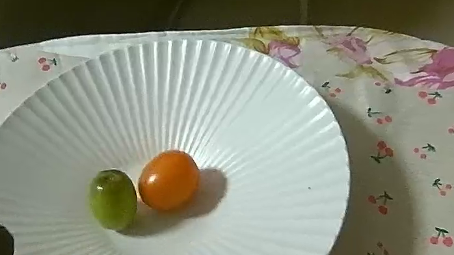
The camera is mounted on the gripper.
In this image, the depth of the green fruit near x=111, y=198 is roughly 0.258 m.
